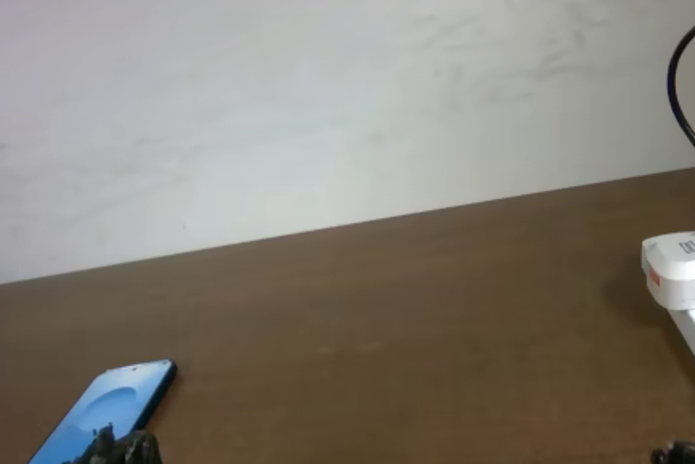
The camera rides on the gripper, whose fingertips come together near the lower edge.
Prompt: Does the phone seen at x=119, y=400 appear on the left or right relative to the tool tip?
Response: Going by the photo, left.

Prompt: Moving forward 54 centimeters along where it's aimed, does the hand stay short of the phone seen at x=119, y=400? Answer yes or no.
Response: no

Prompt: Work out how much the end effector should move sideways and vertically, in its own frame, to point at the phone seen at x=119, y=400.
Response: Move the gripper 23.5 centimeters left and 19.0 centimeters down.

